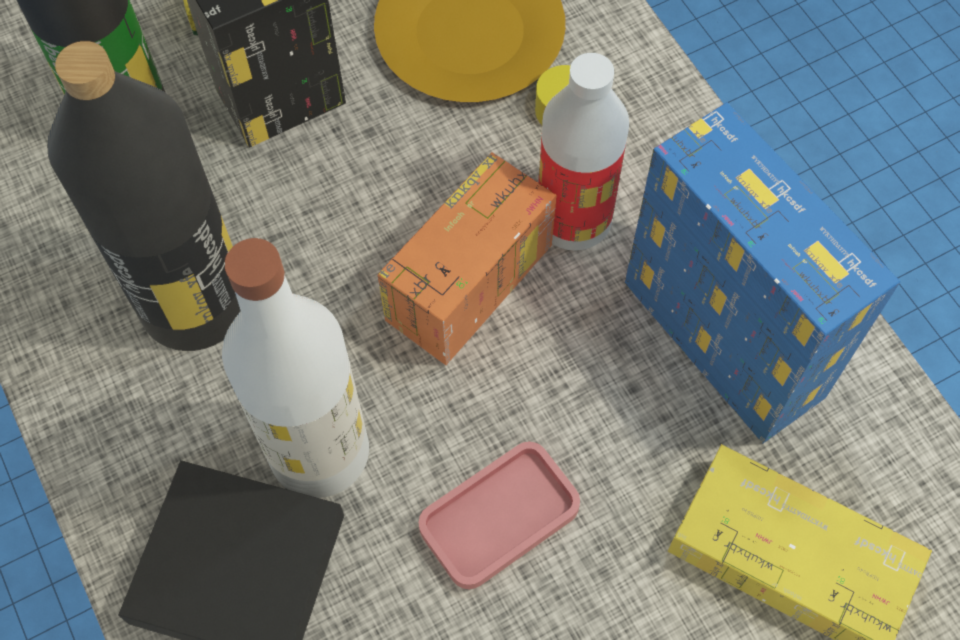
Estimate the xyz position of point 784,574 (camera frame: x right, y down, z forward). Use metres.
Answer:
(0.210, 0.176, 0.882)

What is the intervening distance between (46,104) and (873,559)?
2.514 feet

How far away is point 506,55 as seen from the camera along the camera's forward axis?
111.3cm

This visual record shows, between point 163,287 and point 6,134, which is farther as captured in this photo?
point 6,134

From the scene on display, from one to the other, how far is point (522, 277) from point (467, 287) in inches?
3.96

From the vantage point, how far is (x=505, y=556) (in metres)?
0.912

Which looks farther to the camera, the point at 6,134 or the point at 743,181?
the point at 6,134

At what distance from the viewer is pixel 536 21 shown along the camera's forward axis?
1122 millimetres

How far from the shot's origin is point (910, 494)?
3.101ft

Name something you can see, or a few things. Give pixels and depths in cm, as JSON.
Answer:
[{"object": "box", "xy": [467, 257], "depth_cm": 94.1}, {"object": "bottle", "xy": [292, 377], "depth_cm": 76.5}]

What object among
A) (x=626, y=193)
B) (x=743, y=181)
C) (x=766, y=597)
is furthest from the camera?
(x=626, y=193)

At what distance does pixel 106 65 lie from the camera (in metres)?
0.735

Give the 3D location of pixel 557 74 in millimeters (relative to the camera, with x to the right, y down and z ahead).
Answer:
(65, -206, 1070)

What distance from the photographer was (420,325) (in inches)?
37.74

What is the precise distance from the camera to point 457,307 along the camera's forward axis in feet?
3.041

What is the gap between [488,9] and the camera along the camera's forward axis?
1.135 m

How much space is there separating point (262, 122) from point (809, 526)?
1.770 feet

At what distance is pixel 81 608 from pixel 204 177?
94.2 cm
